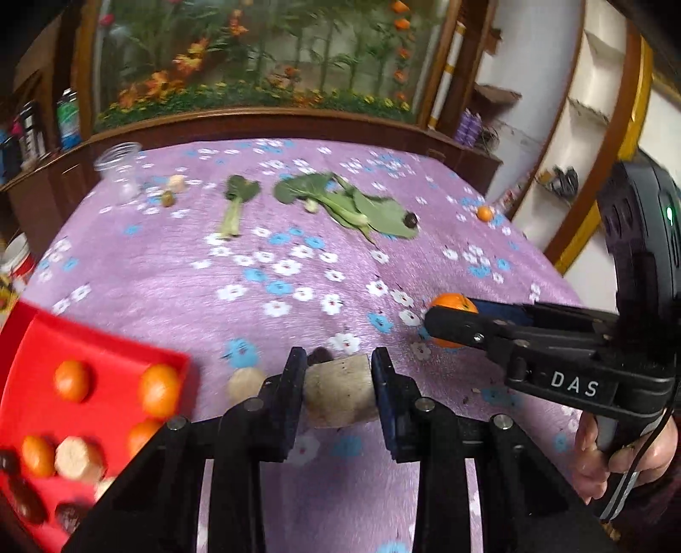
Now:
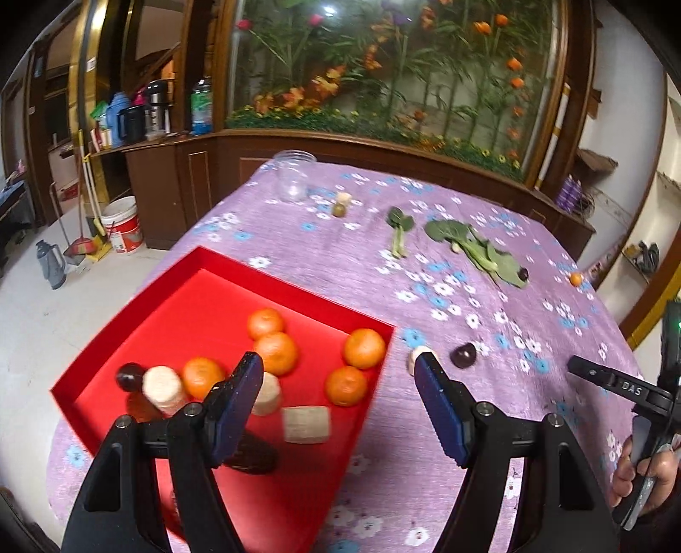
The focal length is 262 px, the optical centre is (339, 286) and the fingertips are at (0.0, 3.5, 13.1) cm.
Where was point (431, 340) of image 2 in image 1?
[264, 350]
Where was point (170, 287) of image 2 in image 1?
[8, 354]
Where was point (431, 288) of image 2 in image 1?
[270, 270]
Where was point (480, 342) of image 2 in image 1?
[345, 334]
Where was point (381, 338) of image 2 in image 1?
[174, 374]
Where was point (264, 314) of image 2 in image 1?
[64, 370]
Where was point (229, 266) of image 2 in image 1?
[40, 315]
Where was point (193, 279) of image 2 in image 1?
[24, 338]
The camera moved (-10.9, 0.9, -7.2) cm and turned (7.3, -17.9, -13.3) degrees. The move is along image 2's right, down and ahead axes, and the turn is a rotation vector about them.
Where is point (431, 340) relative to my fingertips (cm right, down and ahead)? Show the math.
In image 1: (264, 350)
Lens distortion: too large to triangulate
Depth by eye ~ 26.7 cm
Right of the camera ~ 9.9 cm
Down from the camera ~ 5.9 cm
From the fingertips = (right, down, depth) - fingertips = (9.9, 5.9, 26.7) - (0.0, 3.5, 13.1) = (9.9, 2.4, 13.6) cm
If I closed now, would that point be between the fingertips? no
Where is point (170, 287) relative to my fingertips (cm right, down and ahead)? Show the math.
In image 1: (8, 354)
Lens distortion: too large to triangulate
Depth by eye ~ 24.0 cm
Right of the camera ~ -18.2 cm
Down from the camera ~ 0.1 cm
From the fingertips = (right, down, depth) - fingertips = (-18.2, 0.1, 24.0) - (0.0, 3.5, 13.1) = (-18.2, -3.4, 10.9) cm
If I closed now, would that point be between the fingertips? no
